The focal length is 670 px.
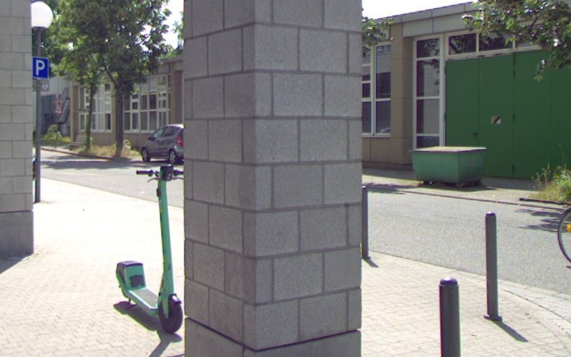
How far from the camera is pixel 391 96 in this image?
23.3 m

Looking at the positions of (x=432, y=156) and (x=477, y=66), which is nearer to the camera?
(x=432, y=156)

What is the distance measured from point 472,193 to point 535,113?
4.83 metres

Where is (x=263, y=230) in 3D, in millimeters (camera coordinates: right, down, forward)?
(-350, 744, 10260)

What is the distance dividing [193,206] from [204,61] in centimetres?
71

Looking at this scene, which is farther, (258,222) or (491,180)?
(491,180)

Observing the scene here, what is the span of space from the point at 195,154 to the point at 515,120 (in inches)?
711

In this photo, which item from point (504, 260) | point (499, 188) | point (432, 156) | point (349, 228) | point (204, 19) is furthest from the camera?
point (432, 156)

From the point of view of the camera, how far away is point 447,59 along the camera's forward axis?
21.6 meters

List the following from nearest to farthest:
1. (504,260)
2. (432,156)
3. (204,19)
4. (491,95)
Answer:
(204,19), (504,260), (432,156), (491,95)

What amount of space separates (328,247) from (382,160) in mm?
15393

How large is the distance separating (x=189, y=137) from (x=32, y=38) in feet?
16.5

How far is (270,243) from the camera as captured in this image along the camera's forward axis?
29.7ft

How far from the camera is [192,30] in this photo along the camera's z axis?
337cm

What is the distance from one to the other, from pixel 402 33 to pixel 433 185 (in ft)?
22.2

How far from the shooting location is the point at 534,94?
769 inches

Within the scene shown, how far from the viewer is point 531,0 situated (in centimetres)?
1569

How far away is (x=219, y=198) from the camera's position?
323 cm

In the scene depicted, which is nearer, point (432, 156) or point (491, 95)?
point (432, 156)

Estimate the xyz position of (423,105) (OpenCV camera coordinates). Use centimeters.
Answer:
(438, -229, 2264)

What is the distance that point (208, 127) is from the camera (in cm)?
330

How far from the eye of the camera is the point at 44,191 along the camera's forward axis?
15.1 meters

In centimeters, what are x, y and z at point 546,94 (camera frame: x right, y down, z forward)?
(690, -220, 1925)
